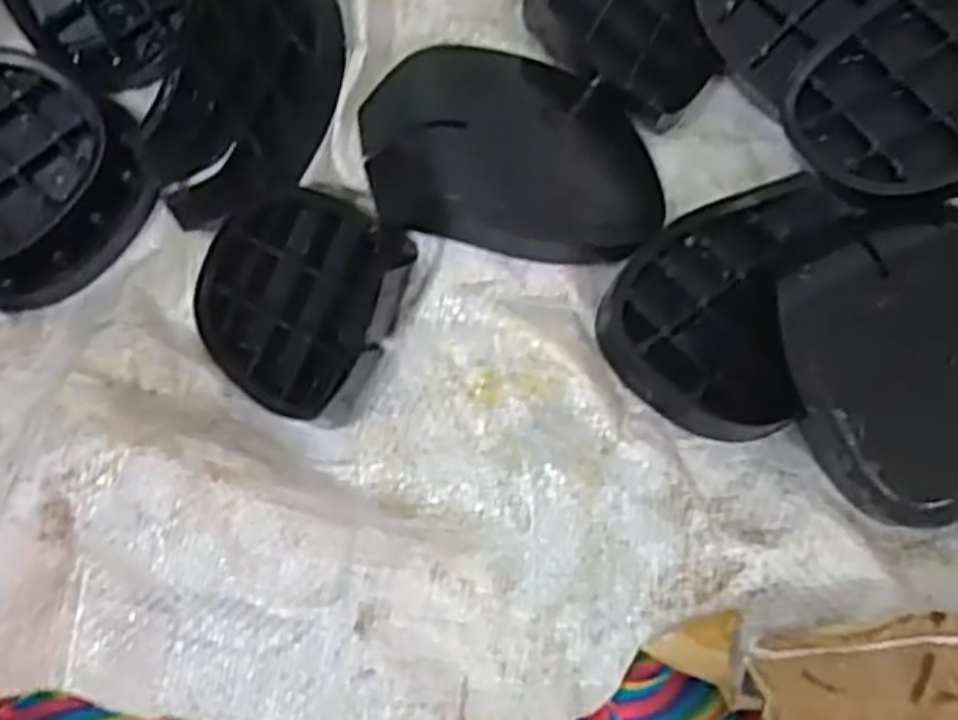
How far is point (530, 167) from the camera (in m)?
0.354
